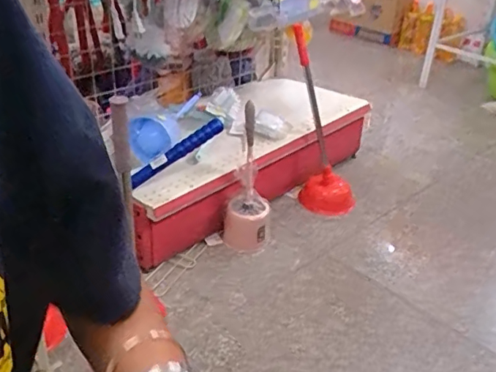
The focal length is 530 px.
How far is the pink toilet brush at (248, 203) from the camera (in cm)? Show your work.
Edge pixels: (253, 102), (228, 246)
True size across the view ≈ 34.3 cm
Apparent size = √((253 − 228)² + (246 − 102)²) = 146 px
Distance = focal length × true size ÷ apparent size = 530 × 34.3 ÷ 146 = 124.5 cm
